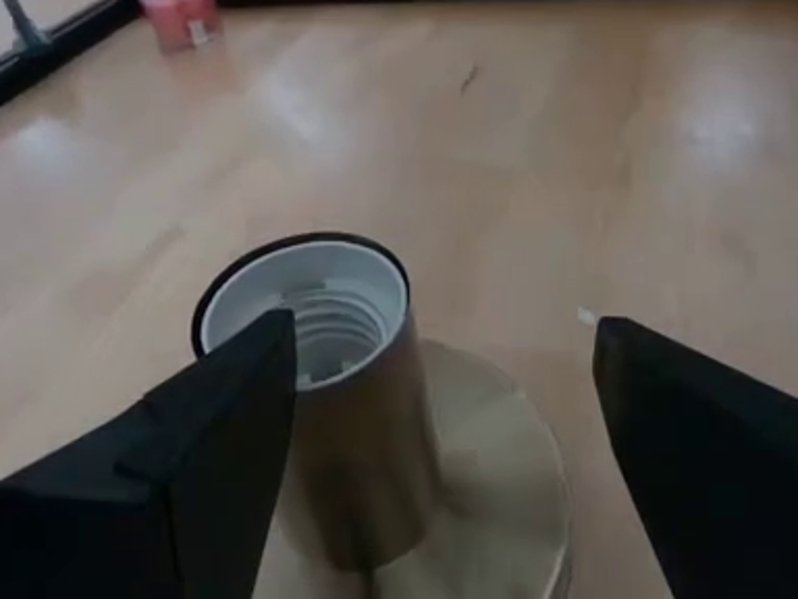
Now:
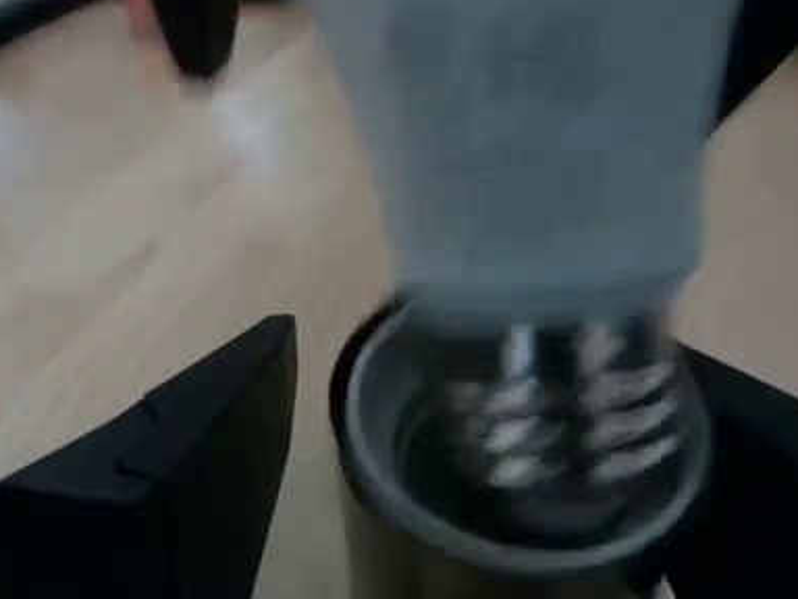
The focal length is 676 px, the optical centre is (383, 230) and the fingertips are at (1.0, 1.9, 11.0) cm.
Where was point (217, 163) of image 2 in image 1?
[236, 153]
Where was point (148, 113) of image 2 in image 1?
[179, 117]
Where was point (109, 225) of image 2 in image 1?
[147, 214]
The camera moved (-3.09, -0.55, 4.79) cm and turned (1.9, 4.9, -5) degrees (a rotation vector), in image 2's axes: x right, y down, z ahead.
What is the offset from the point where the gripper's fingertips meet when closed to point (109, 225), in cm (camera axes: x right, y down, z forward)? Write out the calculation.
Match in image 1: (147, 214)
Lens distortion: small
Corrected for the turn = (147, 214) rotated by (-1.9, -4.9, 5) degrees = (82, 212)
Parallax in x = 82 − 109 = -27 px
Pixels from centre = 82 − 383 = -301 px
Depth = (focal length × move right − pixels from centre × move ahead) / parallax = (676 × (-3.09) − (-301) × 4.79) / (-27) = (-2088.84 − (-1441.79)) / (-27) = -647.05 / (-27) = 24.0 cm
Right of the camera = (x − centre x) × depth / focal length = (109 − 383) × 24.0 / 676 = -9.7 cm
Down from the camera = (y − centre y) × depth / focal length = (225 − 230) × 24.0 / 676 = -0.2 cm
From the fingertips = (right, down, depth) − fingertips = (-9.7, -0.2, 24.0) − (1.0, 1.9, 11.0) = (-10.7, -2.1, 13.0) cm
Would the fingertips close on that exact spot? no
